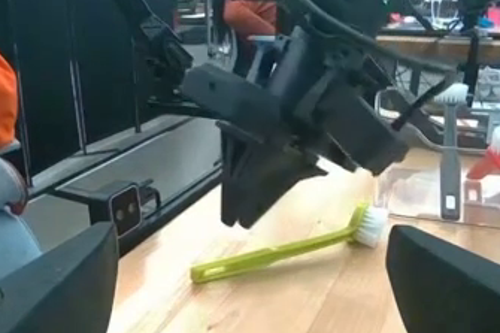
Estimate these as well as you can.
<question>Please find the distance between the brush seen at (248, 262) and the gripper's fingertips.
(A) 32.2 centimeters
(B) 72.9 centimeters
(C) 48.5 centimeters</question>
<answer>(A)</answer>
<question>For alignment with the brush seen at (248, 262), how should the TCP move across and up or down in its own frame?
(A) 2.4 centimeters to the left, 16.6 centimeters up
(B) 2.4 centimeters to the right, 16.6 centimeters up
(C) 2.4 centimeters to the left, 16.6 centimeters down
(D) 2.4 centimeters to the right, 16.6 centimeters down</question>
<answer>(D)</answer>
